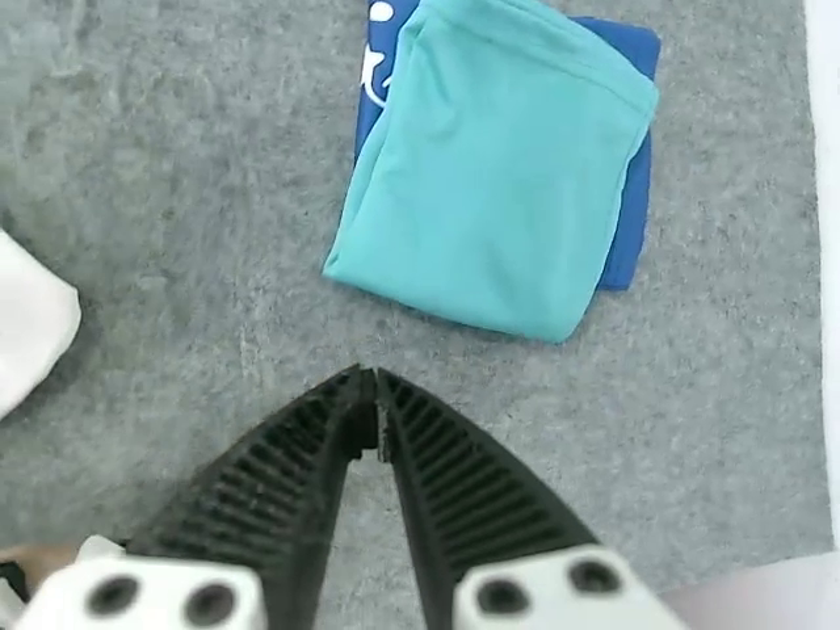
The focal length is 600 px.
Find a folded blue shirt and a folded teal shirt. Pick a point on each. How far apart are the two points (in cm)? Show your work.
Folded blue shirt: pixel (630, 223), depth ≈ 36.1 cm
Folded teal shirt: pixel (505, 171), depth ≈ 31.0 cm
Gap across the image ≈ 8.6 cm
Depth gap = 36.1 - 31.0 = 5.1 cm
Total distance = sqrt(gap across the image^2 + depth gap^2) = sqrt(8.6^2 + 5.1^2) = 10.0 cm
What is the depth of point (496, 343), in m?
0.339
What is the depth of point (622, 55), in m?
0.331
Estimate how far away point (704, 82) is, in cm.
42.2
